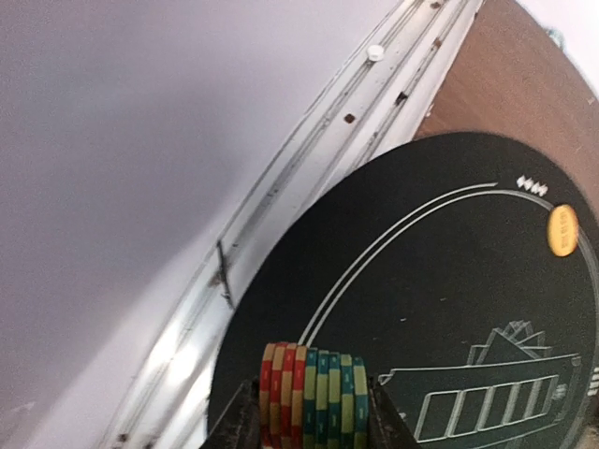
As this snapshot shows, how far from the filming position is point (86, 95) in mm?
183

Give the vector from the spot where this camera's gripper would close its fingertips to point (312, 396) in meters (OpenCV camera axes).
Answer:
(0.000, -0.006, -0.012)

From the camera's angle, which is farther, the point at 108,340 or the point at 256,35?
the point at 256,35

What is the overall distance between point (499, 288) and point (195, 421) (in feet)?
0.882

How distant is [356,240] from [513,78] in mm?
241

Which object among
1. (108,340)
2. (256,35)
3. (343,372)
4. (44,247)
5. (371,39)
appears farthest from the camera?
(371,39)

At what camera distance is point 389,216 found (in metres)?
0.204

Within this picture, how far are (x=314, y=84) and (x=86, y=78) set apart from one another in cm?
19.0

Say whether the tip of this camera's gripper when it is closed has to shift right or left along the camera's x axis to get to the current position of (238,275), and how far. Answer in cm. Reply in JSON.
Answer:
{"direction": "left", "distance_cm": 5.4}

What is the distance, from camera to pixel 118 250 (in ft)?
0.660

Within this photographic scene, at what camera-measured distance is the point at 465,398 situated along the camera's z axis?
0.696 ft

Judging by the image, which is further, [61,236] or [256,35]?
[256,35]

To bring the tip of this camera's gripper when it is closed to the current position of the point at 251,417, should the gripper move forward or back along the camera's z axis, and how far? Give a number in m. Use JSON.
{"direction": "back", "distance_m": 0.022}

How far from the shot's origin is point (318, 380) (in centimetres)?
8.4

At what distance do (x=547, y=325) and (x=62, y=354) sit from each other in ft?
1.412

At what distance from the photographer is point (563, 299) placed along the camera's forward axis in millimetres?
240

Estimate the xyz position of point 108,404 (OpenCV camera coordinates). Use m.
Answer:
(-0.169, 0.144, 0.202)

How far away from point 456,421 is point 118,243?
0.301 metres

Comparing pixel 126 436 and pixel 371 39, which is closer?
pixel 126 436

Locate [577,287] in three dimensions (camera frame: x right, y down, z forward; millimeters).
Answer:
(286, 57, 247)

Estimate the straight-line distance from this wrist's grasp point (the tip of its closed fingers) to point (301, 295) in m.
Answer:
0.099

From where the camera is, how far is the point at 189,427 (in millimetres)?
211

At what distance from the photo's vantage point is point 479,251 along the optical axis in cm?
21.8

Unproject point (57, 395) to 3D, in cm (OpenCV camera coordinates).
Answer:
(-21.4, 13.8, 18.4)

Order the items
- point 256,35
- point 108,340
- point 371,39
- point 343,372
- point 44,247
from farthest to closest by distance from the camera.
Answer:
point 371,39 > point 256,35 > point 108,340 > point 44,247 > point 343,372

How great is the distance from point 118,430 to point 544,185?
44.7 centimetres

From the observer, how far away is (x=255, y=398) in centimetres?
8.0
